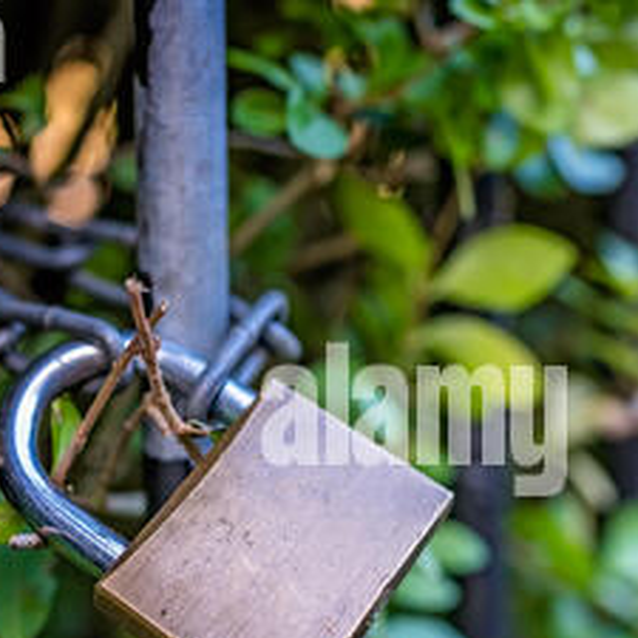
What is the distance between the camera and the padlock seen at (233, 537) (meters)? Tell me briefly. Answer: Depth: 0.329m.
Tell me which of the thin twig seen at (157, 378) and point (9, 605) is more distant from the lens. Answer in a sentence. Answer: Point (9, 605) is further.
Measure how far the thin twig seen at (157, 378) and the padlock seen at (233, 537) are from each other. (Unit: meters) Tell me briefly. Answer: Roughly 0.034m in a straight line.
